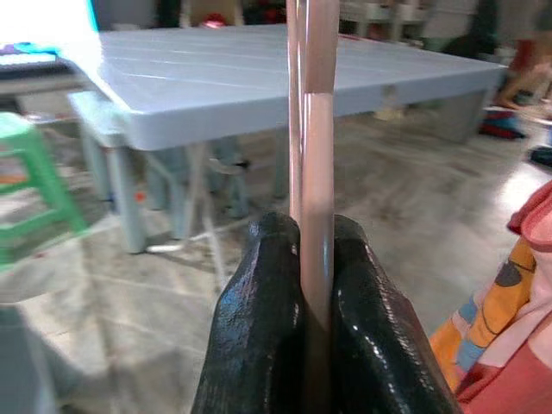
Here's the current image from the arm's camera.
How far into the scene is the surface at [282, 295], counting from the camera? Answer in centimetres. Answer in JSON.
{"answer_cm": 6.1}
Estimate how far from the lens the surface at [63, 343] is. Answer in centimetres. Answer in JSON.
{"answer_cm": 92.8}
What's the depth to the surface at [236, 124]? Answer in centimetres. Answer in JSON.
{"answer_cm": 42.7}
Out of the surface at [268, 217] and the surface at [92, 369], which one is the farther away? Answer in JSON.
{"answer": "surface at [92, 369]"}
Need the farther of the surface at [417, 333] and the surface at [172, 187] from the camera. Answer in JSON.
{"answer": "surface at [172, 187]"}
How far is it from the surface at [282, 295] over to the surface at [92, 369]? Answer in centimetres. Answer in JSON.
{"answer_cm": 101.8}
